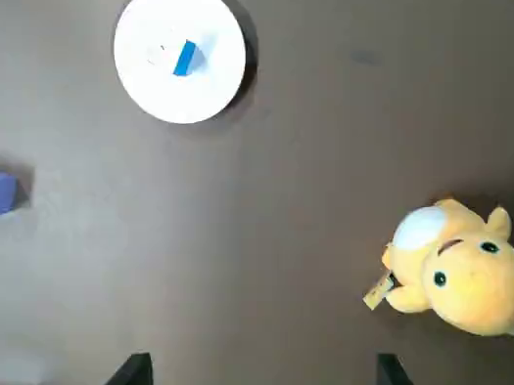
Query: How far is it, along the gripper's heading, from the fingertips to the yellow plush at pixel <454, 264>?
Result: 0.247 metres from the fingertips.
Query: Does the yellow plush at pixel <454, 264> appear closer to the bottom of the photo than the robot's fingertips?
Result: No.
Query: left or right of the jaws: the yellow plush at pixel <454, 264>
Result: Right.
